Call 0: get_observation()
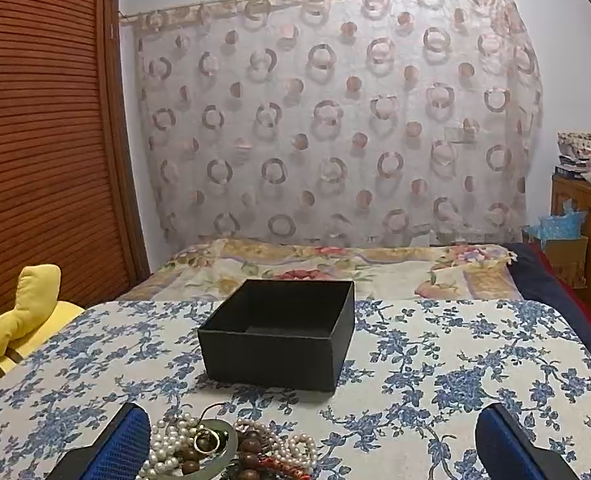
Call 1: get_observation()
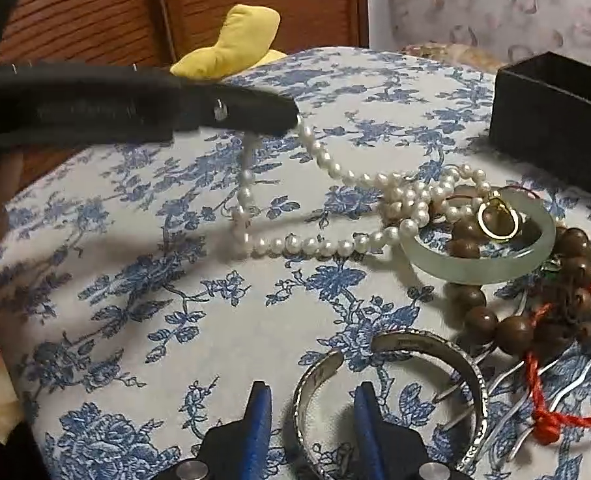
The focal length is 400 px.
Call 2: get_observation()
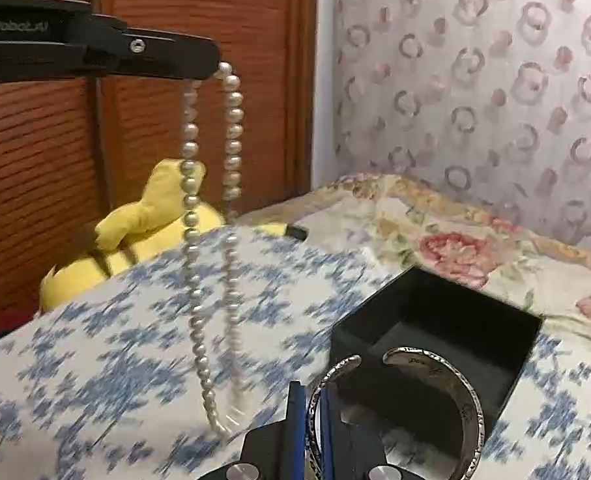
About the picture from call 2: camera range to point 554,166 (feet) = 5.5
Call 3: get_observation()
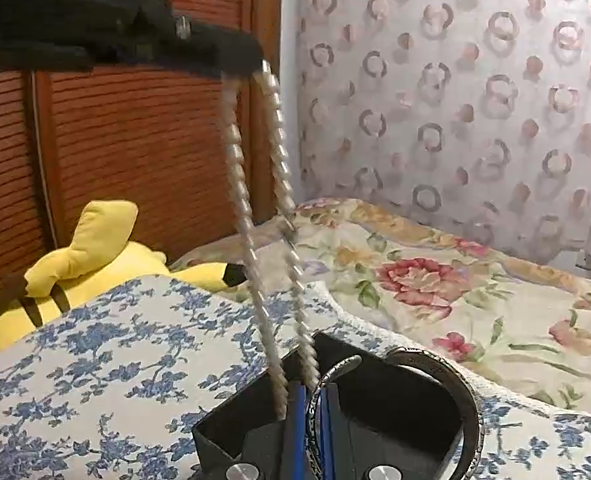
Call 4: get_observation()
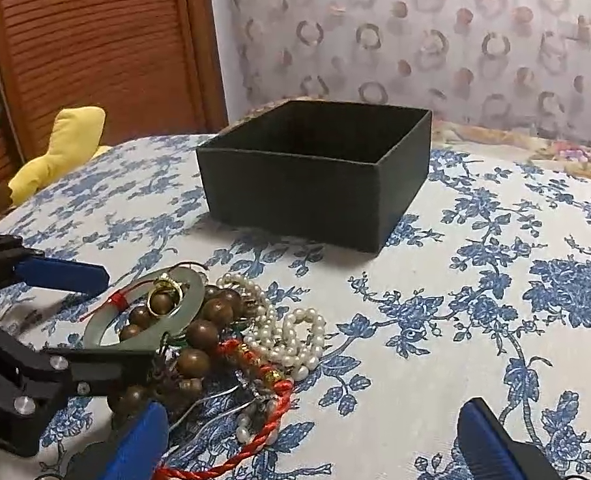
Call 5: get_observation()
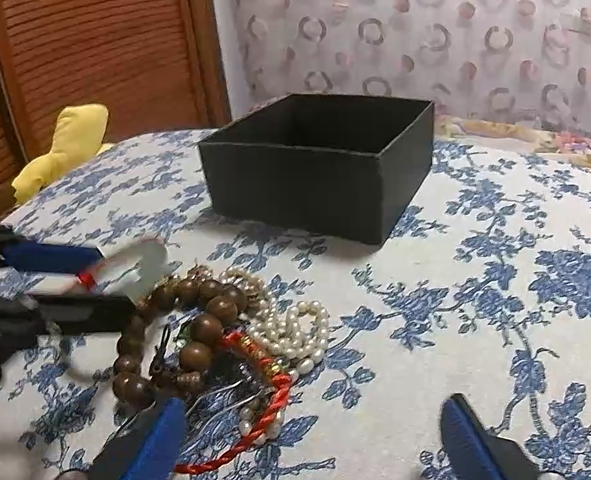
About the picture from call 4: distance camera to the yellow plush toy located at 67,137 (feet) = 2.1
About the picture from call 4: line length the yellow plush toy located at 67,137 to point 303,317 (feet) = 2.1
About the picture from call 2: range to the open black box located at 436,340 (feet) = 1.1
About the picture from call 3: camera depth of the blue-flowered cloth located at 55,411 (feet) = 0.9
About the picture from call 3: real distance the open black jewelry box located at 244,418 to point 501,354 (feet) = 2.4
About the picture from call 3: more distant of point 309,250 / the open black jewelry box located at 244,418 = point 309,250
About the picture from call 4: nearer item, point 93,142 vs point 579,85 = point 93,142
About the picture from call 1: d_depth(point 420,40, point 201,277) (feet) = 6.1
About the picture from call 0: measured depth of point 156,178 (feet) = 7.8
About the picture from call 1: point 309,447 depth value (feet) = 0.4
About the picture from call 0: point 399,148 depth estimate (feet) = 7.0
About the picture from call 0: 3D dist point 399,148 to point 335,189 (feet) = 1.4
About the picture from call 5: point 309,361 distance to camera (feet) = 0.5
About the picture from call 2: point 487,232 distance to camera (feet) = 4.0
